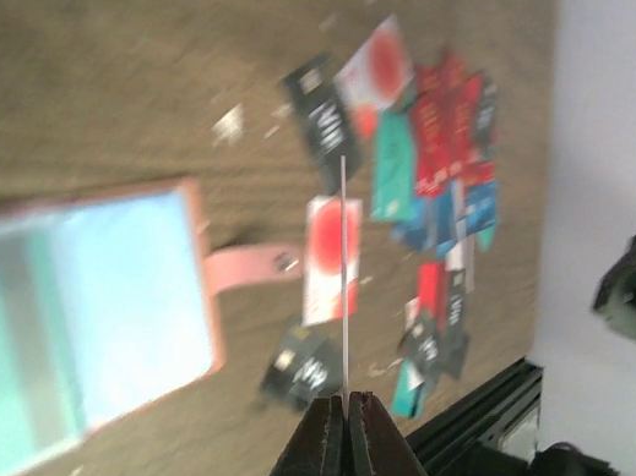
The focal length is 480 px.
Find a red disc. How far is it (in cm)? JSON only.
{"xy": [385, 55], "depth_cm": 37.3}
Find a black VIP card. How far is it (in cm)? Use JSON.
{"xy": [326, 125], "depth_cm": 32.5}
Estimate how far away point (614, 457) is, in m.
0.75
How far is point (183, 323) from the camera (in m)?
0.24
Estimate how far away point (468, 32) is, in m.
0.49
